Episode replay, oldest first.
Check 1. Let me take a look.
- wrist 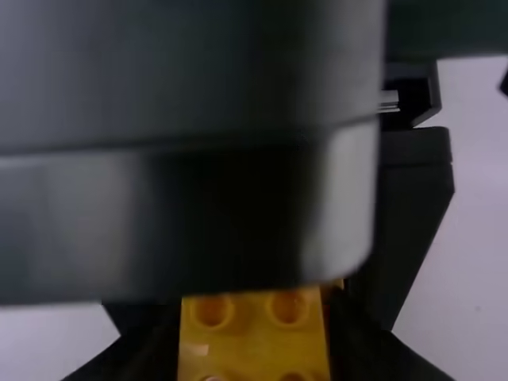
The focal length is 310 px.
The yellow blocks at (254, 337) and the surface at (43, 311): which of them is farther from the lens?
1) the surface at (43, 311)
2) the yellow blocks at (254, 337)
1
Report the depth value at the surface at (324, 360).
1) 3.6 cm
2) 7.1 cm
2
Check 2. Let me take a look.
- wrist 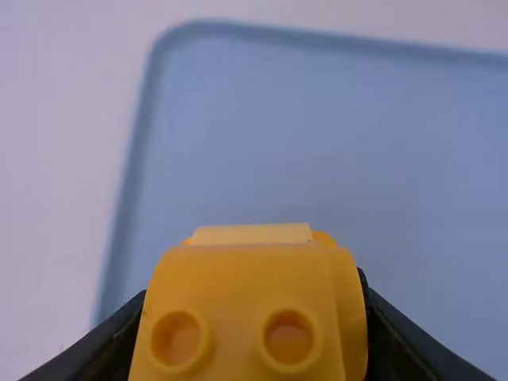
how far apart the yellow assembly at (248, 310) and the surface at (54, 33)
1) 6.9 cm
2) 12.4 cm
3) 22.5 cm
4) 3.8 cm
3
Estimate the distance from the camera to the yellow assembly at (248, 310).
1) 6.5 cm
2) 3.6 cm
1
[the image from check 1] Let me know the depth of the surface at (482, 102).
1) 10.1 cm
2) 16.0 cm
2
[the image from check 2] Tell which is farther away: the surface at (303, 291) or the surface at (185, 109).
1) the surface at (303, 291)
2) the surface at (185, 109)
2
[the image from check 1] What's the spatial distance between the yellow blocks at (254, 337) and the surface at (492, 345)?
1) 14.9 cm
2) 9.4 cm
2
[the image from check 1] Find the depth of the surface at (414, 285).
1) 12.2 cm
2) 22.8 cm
1
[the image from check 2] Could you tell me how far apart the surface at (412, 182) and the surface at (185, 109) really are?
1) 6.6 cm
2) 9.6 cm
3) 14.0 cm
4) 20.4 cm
3
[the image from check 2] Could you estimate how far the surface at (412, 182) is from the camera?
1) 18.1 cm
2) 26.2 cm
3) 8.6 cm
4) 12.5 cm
1
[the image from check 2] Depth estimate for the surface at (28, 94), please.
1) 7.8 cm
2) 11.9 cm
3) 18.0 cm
3
